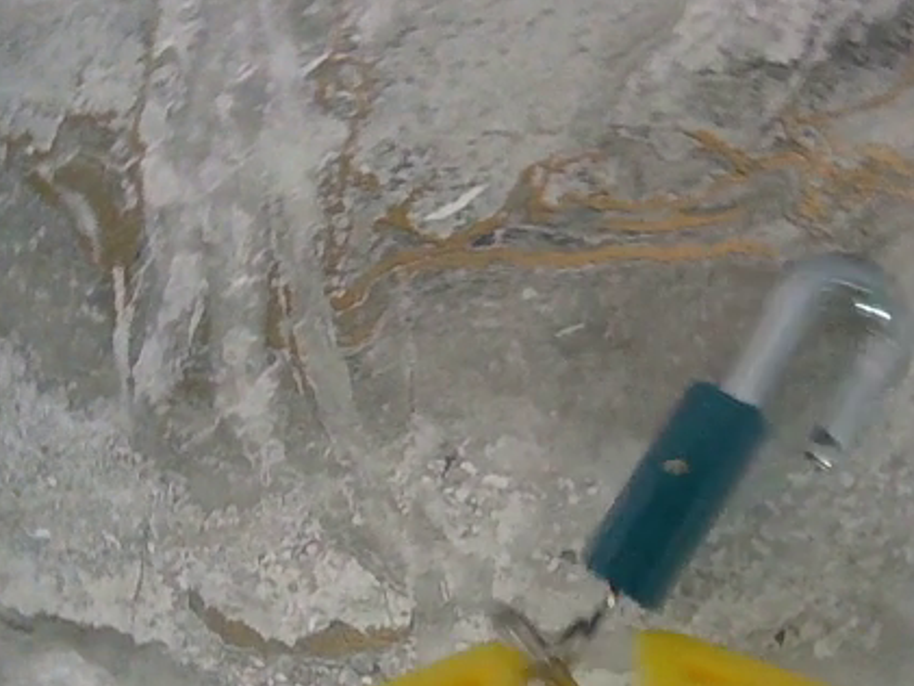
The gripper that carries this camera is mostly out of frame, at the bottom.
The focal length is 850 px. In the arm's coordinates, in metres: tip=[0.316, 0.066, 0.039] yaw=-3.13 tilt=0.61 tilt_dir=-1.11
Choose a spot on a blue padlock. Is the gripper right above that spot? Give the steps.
Blue padlock: at (680, 487)
Spot straight below the gripper: (632, 631)
Offset right in the image ≈ 0.008 m
Offset up in the image ≈ 0.020 m
Image right, in the arm's axes = (cos(yaw), sin(yaw)) = (cos(-3.13), sin(-3.13)) = (-1.000, -0.012)
Image up, in the arm's axes = (-sin(yaw), cos(yaw)) = (0.012, -1.000)
Move = offset right · image right + offset up · image up = 0.008 · (-1.000, -0.012) + 0.020 · (0.012, -1.000) = (-0.008, -0.020) m
New position = tip + move = (0.316, 0.066) + (-0.008, -0.020) = (0.308, 0.046) m
Distance to move = √((-0.008)² + (-0.020)²) = 0.022 m
Lined up (within 0.02 m)? 0.022 ≥ 0.02, so no
